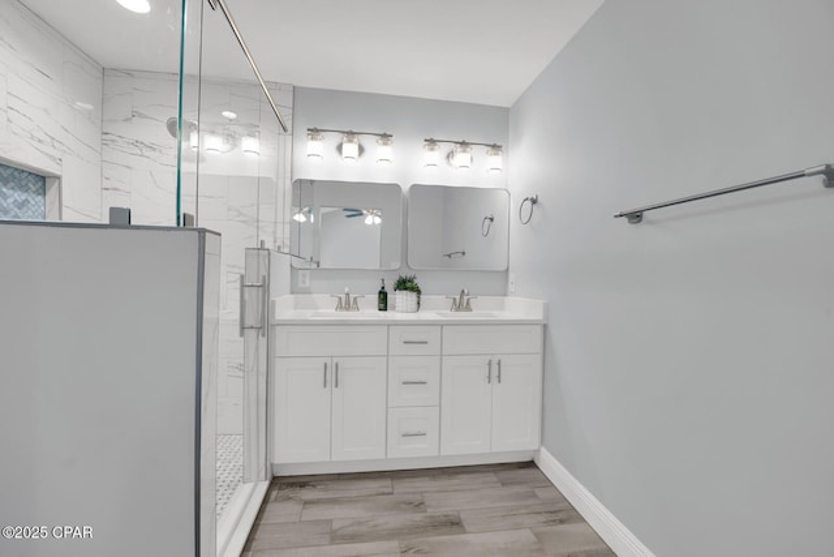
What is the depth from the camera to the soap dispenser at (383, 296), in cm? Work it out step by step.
Opposite edges: (382, 278), (382, 311)
Physical size parallel to the image plane ≈ 22.7 cm
Size in pixels = 311 − 278 = 33 px
Focal length ≈ 380 px
Distance = focal length × physical size / size in pixels = 380 × 22.7 / 33 = 261.4 cm
